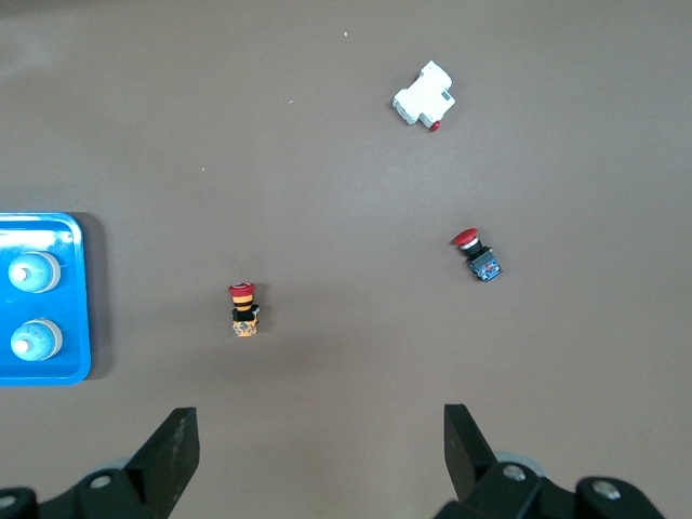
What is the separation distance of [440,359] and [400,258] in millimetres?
172

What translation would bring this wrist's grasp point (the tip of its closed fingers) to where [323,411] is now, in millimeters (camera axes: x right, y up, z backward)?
(-28, -181, -505)

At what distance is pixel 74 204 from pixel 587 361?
84.2cm

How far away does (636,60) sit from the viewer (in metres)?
0.618

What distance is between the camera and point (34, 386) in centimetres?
66.7

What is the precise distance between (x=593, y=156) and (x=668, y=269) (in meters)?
0.216

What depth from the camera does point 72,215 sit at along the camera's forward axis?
64.3cm

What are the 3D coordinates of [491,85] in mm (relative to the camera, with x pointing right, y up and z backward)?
(214, 262, -623)

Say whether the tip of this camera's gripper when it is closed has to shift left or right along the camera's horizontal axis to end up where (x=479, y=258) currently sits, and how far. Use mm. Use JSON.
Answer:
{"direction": "right", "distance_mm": 204}

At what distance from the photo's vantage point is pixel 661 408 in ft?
2.186

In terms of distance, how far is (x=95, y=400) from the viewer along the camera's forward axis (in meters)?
0.670

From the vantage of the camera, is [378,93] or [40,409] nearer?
[378,93]

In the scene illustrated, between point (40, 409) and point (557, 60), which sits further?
point (40, 409)

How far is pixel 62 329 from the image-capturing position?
65.7 cm

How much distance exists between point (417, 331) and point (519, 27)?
0.481 metres

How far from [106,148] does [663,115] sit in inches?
33.27

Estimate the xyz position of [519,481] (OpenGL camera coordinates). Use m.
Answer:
(0.041, -0.053, -0.100)

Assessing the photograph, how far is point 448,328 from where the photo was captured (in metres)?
0.656

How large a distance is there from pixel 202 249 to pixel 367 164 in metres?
0.284

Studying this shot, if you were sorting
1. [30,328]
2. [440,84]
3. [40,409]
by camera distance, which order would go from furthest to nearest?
1. [40,409]
2. [30,328]
3. [440,84]

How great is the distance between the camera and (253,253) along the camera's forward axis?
0.647m

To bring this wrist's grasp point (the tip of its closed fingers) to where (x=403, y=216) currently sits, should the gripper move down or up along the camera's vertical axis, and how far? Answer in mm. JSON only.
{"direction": "up", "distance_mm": 128}

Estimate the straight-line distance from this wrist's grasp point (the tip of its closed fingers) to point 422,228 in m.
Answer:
0.507

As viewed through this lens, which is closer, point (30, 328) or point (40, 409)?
point (30, 328)

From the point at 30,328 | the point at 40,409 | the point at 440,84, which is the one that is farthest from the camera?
the point at 40,409

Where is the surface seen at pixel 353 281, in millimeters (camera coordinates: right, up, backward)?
(7, -32, -650)

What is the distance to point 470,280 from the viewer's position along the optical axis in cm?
64.9
